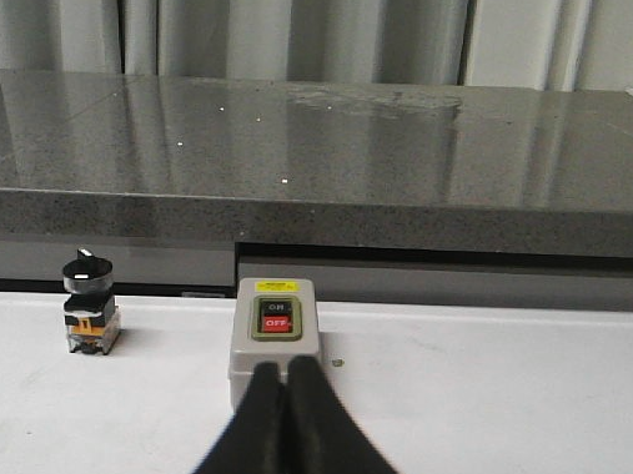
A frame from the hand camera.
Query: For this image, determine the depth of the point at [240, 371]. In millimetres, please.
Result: roughly 382mm
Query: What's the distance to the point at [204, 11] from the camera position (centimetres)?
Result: roughly 102.8cm
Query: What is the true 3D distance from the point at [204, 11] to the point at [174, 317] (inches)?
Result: roughly 27.2in
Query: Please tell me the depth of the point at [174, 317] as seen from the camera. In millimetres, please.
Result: roughly 502mm
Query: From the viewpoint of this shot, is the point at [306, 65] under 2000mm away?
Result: yes
